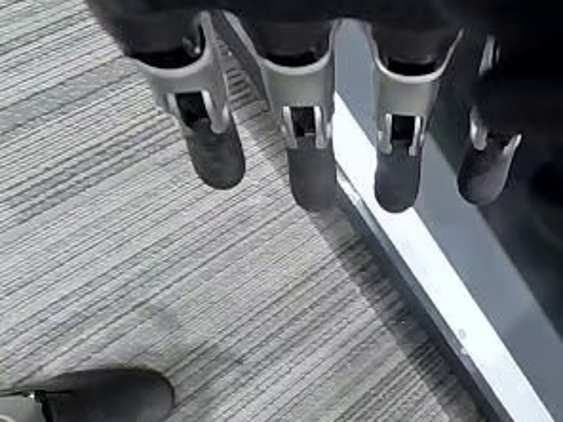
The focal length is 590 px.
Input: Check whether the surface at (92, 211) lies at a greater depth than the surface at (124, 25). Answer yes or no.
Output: Yes.
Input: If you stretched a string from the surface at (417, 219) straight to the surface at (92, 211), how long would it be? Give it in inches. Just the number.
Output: 11.7
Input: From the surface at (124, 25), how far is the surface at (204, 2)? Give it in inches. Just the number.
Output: 1.1
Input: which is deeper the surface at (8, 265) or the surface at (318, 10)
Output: surface at (8, 265)
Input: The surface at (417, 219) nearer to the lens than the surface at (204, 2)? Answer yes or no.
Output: No.
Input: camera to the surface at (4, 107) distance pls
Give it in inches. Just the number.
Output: 23.6
